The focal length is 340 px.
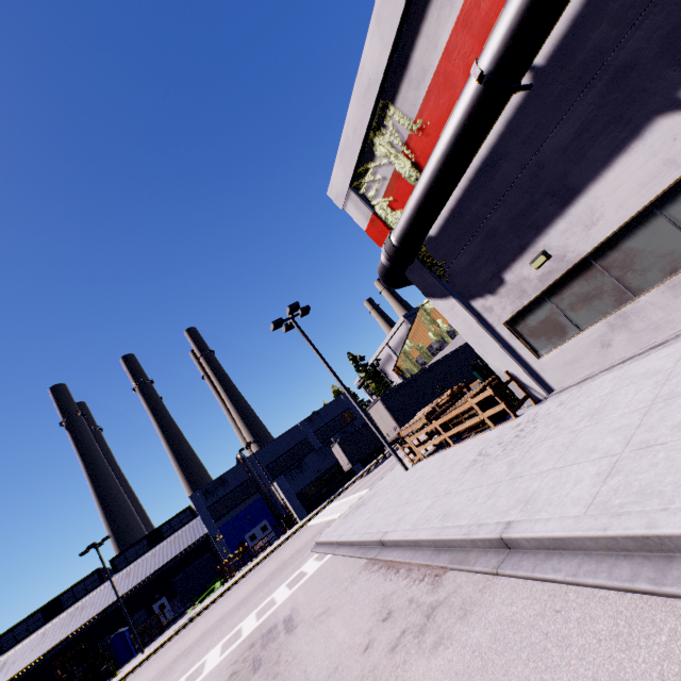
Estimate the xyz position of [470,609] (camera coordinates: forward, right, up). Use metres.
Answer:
(4.44, 1.70, -3.50)

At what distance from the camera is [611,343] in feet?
28.2

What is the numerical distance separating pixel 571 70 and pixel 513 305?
5538 millimetres

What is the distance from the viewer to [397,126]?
34.6ft

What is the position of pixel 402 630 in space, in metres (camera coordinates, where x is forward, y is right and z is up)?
(5.11, 0.93, -4.35)

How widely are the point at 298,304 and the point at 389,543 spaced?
473 inches

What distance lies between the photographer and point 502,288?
10.2 metres

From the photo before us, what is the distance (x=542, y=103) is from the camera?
24.7ft

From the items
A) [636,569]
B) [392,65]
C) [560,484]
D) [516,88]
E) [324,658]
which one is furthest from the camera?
[392,65]

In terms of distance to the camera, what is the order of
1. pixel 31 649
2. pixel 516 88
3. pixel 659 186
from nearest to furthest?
pixel 659 186, pixel 516 88, pixel 31 649

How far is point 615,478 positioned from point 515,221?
6.99 metres

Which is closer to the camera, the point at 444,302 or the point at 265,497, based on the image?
the point at 444,302

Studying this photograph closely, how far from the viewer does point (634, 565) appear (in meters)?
3.20

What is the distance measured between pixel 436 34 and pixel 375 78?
210cm

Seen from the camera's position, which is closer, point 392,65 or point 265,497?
point 392,65

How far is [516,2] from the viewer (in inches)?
243

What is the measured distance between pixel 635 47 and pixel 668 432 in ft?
22.4

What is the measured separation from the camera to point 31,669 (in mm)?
36094

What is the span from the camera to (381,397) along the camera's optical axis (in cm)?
2309

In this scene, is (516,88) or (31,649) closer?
(516,88)

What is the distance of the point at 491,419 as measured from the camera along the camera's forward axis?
11805 millimetres

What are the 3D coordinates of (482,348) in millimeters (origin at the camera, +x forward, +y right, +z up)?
(11508, 4801, -270)

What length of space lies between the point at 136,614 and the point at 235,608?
34.6 meters
